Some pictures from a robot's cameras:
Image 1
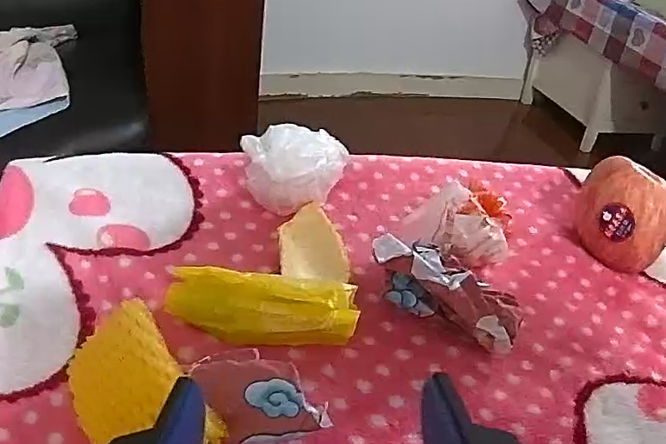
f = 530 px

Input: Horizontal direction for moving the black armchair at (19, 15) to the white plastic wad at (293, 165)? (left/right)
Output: right
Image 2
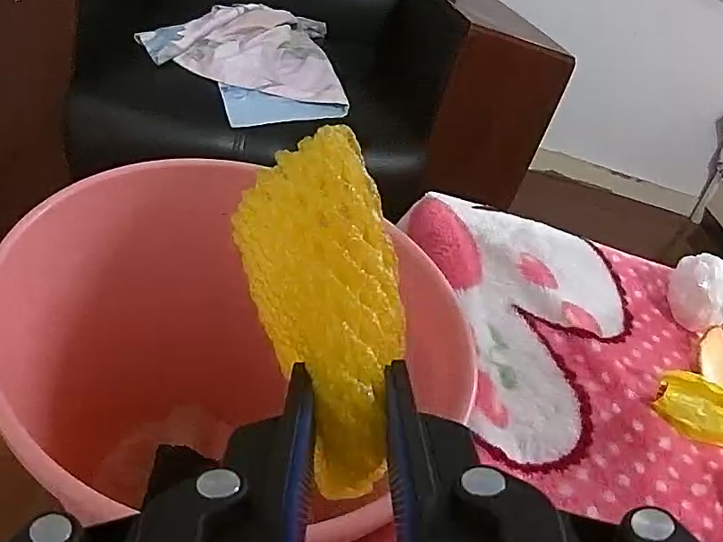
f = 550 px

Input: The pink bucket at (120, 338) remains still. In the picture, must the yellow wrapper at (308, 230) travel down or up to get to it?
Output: down
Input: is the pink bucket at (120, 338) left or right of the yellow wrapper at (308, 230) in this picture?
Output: left
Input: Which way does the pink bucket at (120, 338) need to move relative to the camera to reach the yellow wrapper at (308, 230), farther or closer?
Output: closer
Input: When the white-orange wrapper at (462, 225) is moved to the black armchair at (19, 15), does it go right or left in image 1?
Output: left
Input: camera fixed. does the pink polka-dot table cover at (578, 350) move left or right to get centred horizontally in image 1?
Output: left
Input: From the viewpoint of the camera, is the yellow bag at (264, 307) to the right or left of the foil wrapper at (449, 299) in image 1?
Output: left
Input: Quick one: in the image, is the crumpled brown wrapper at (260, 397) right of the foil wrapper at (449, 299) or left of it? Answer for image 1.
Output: left
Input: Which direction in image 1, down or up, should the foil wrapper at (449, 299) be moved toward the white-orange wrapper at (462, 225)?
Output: up
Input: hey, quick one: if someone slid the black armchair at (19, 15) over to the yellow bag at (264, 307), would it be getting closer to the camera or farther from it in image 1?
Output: closer
